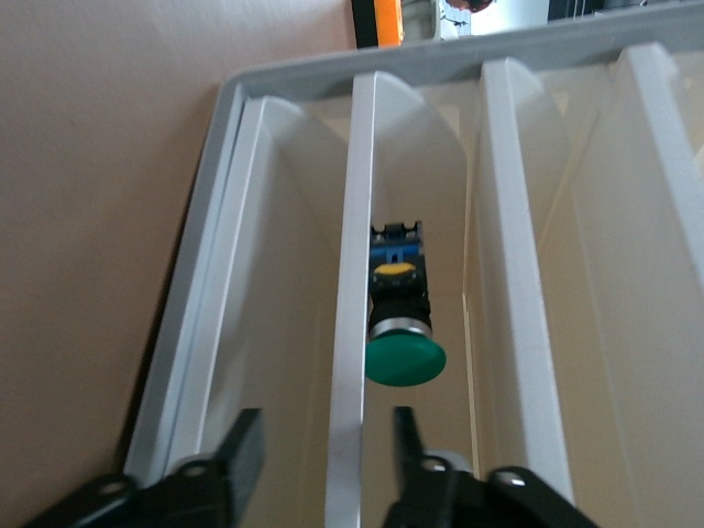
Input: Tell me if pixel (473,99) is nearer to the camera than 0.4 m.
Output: yes
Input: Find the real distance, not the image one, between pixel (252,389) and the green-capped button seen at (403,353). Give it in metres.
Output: 0.077 m
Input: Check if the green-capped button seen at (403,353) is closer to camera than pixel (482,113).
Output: yes
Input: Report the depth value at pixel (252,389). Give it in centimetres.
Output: 20.5 cm
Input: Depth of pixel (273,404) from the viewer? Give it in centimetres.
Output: 22.8 cm
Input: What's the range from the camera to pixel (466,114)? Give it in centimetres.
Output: 25.1 cm
